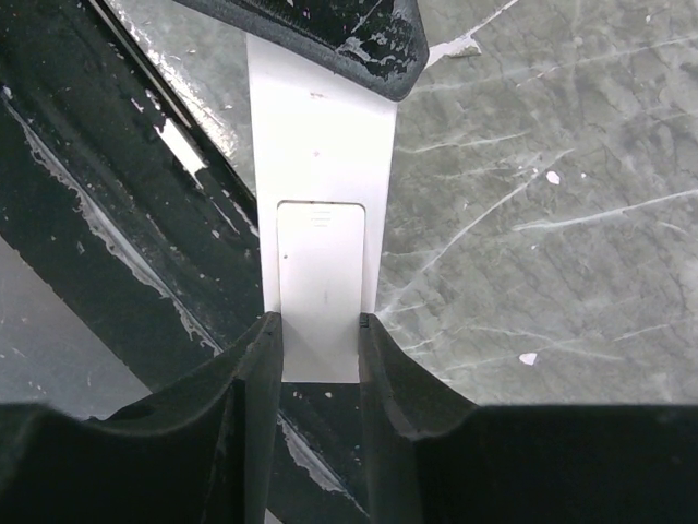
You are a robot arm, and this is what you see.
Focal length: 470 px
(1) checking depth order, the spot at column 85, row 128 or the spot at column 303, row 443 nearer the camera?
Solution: The spot at column 85, row 128 is nearer.
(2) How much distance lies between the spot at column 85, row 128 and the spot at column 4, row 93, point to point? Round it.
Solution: It's about 4 centimeters.
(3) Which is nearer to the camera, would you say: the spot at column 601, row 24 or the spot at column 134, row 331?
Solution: Should be the spot at column 601, row 24.
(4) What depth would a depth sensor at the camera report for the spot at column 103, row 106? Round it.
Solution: It's about 23 centimeters away.
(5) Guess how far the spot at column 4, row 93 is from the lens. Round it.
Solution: It's roughly 23 centimeters from the lens.
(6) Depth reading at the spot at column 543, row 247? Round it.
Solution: About 26 centimeters.
